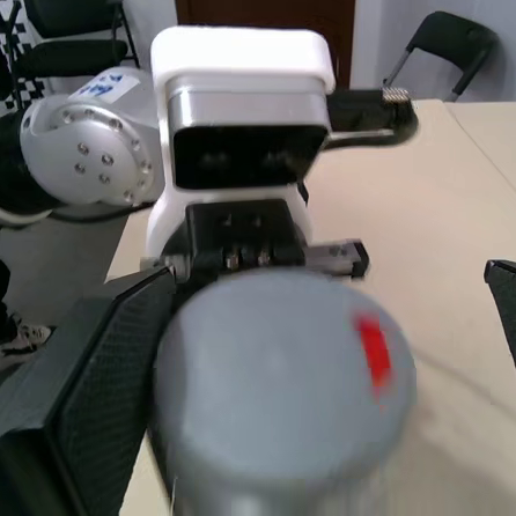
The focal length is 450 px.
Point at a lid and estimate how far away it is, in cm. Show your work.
Location: (271, 388)
Opposite edges: (156, 371), (415, 385)
Span in pixels = √((415 − 156)² + (385 − 371)²) = 259 px
Physical span ≈ 4.7 cm
Depth = focal length × physical span ÷ span in pixels = 450 × 4.7 ÷ 259 = 8.2 cm
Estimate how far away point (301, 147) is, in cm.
12.5
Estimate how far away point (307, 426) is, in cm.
7.0
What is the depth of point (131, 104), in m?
0.218
